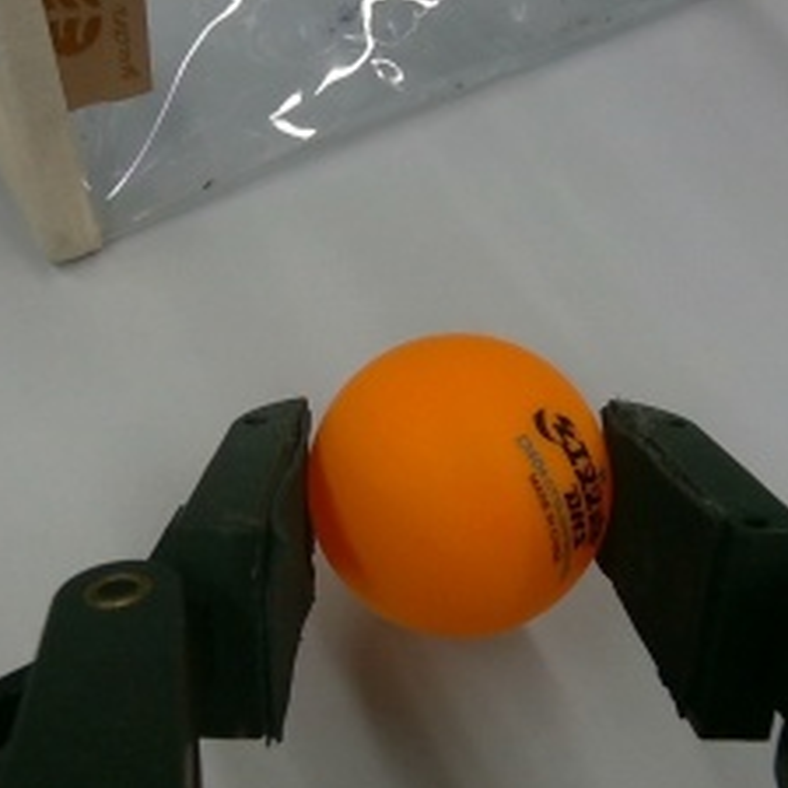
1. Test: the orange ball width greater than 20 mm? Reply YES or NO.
YES
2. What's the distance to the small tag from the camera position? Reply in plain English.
131 mm or so.
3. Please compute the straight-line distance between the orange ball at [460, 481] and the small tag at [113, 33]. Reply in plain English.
Around 109 mm, point to point.
